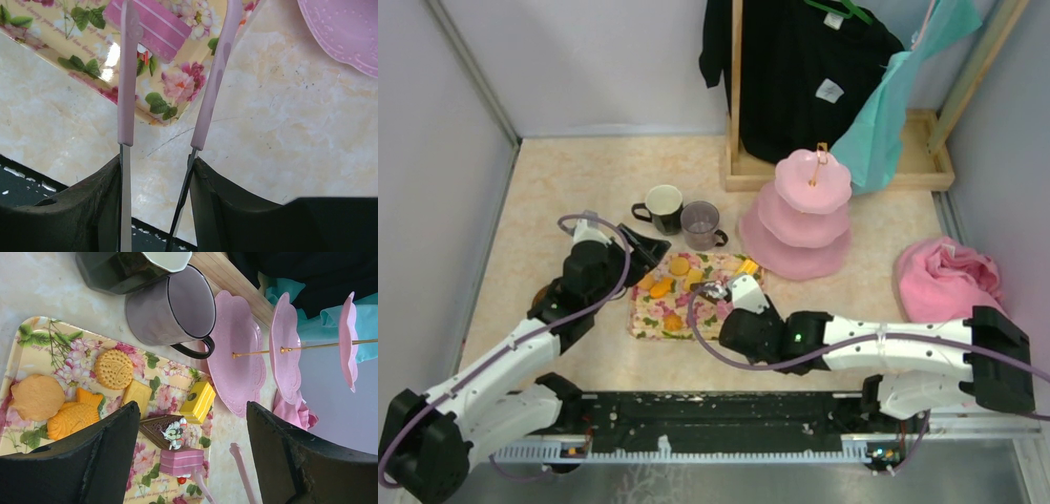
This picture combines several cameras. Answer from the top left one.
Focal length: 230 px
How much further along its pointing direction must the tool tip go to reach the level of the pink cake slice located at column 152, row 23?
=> About 9.7 cm along the axis.
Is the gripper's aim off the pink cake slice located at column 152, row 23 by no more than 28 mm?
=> No.
